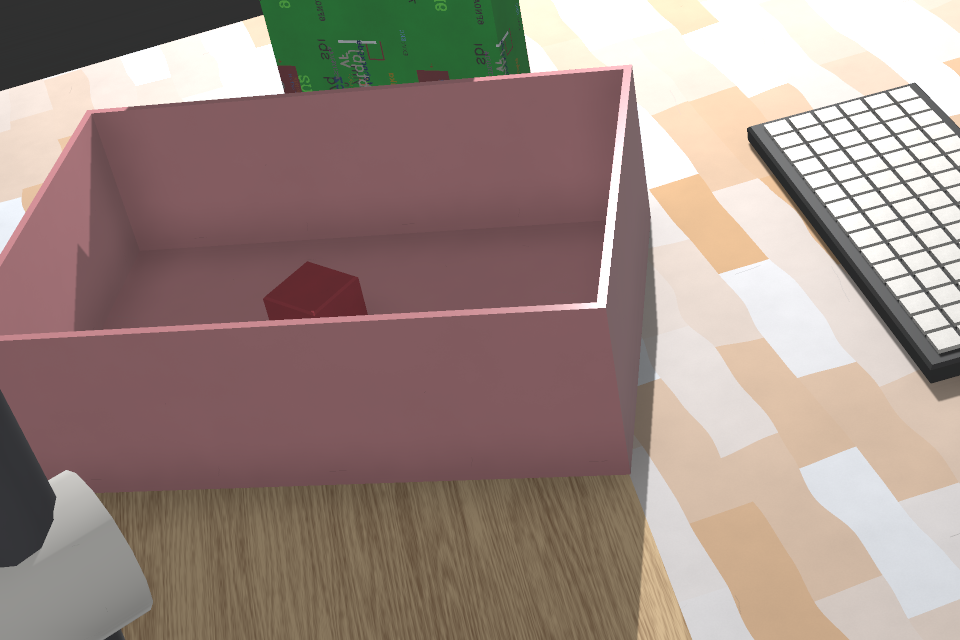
Seen from the camera, the spot at (859, 162) lies at a depth of 112.7 cm.
The estimated depth of the spot at (523, 207) from the camera is 114.8 cm.
Comparing the spot at (201, 144) with the spot at (461, 340), the object at greater depth is the spot at (201, 144).
The camera is separated from the spot at (925, 556) by 85.8 cm.
Looking through the camera, the spot at (643, 332) is about 104.6 cm away.
The estimated depth of the spot at (140, 289) from the camera is 117.3 cm.
Taking depth into account, the spot at (461, 340) and the spot at (925, 556) are 26.9 cm apart.
